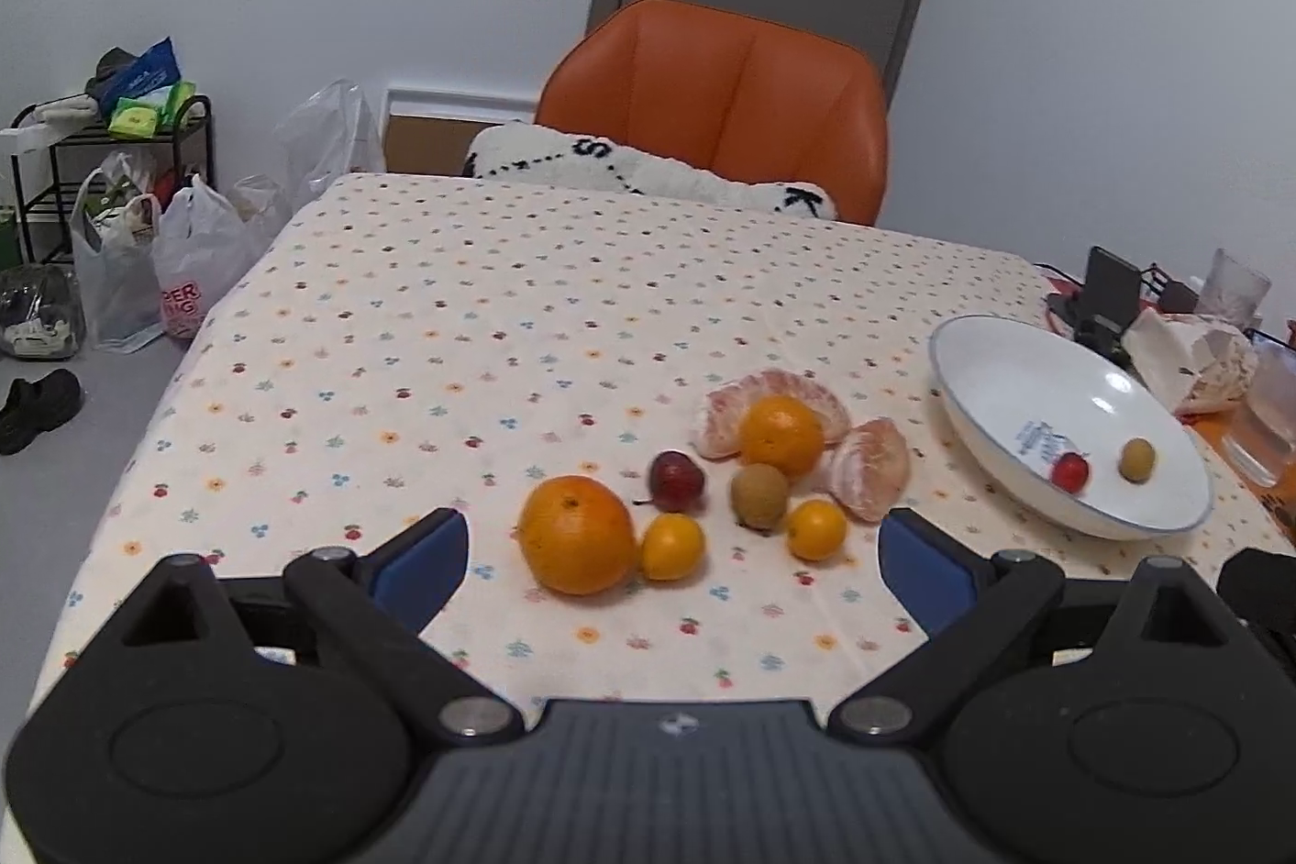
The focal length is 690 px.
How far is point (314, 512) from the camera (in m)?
0.23
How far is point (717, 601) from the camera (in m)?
0.24
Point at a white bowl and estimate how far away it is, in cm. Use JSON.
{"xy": [1027, 397], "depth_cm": 41.0}
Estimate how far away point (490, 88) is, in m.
1.60
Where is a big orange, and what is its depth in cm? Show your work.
Position in the image: (573, 529)
Edges: (563, 476), (589, 594)
Apparent size = √((589 - 563)² + (594 - 476)²) = 121 px
Real size ≈ 4.2 cm
Distance from the camera = focal length · real size / apparent size = 690 · 4.2 / 121 = 24.0 cm
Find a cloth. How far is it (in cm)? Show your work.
Position in the image: (517, 153)
Edges: (471, 147), (821, 188)
Apparent size = √((821 - 471)² + (188 - 147)²) = 352 px
Real size ≈ 44.6 cm
Distance from the camera = focal length · real size / apparent size = 690 · 44.6 / 352 = 87.4 cm
